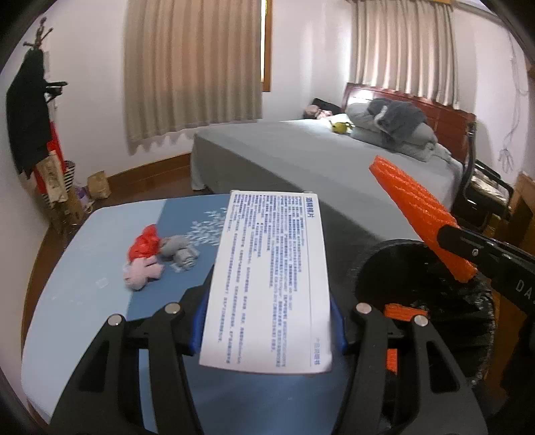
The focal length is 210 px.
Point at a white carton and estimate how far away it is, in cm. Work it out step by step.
Location: (268, 281)
Endpoints: (211, 280), (328, 285)
Span in the image = sqrt((328 - 211)^2 + (285 - 280)^2) = 117 px
Physical span ≈ 5.4 cm
Distance = focal length * physical span / span in the image = 210 * 5.4 / 117 = 9.7 cm
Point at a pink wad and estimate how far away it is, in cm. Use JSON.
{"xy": [140, 273], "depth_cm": 26.5}
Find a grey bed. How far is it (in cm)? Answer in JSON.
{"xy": [318, 161], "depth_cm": 91.0}
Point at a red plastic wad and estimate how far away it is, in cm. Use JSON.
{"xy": [145, 244], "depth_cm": 31.0}
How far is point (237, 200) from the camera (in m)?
0.121
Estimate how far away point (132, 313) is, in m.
0.236
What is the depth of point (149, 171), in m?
1.889
